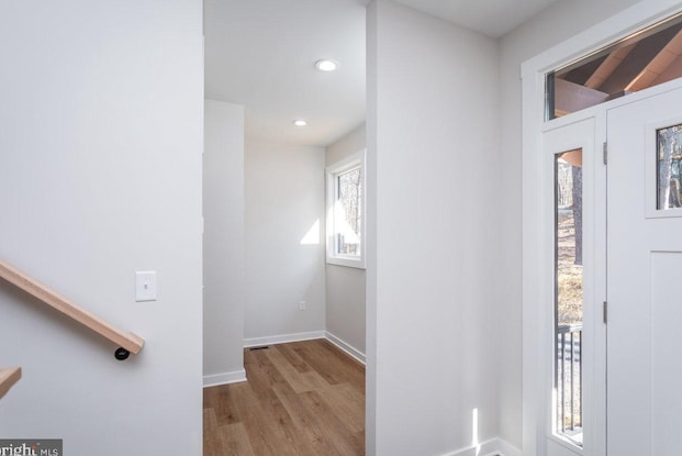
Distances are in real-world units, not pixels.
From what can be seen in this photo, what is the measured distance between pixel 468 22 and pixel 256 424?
303 centimetres

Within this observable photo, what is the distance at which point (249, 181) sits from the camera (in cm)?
440

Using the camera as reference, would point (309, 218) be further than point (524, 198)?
Yes

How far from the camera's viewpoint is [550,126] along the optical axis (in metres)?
1.94

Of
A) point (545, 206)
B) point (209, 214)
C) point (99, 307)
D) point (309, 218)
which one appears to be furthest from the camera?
point (309, 218)

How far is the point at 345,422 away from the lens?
2527 mm

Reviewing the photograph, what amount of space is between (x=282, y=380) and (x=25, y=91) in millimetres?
2895

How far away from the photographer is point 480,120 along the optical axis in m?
2.21

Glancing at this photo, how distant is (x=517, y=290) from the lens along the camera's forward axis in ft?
6.94

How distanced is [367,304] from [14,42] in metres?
1.84

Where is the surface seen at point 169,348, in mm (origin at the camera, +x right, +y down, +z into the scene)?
(-668, 471, 1344)

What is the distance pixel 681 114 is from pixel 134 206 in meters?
2.21

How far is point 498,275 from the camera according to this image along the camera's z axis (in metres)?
2.24

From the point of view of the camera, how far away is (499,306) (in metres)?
2.23

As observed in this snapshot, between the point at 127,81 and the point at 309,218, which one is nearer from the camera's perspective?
the point at 127,81

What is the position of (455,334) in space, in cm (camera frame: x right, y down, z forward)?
(69, 64, 208)

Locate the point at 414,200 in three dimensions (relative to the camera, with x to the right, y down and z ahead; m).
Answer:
(0.42, -0.16, 1.98)

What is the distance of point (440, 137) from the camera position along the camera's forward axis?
207 centimetres

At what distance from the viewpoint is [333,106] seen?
3327mm

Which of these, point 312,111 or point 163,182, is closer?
point 163,182

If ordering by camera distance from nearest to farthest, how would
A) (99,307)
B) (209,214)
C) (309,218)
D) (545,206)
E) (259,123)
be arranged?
1. (99,307)
2. (545,206)
3. (209,214)
4. (259,123)
5. (309,218)

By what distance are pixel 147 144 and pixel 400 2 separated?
1531mm

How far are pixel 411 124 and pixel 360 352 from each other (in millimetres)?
2697
